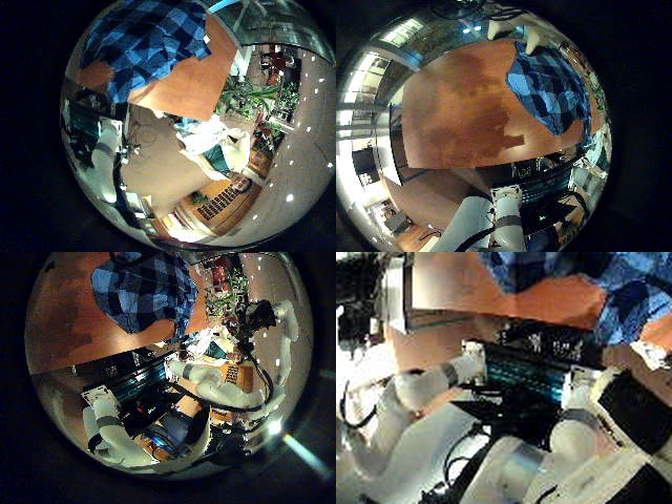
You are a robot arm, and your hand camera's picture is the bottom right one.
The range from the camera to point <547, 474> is 179 mm.
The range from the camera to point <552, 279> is 260 mm.
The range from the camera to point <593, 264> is 183 mm.
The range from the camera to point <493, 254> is 323 mm.
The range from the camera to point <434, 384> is 463 mm.
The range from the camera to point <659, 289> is 122 mm.
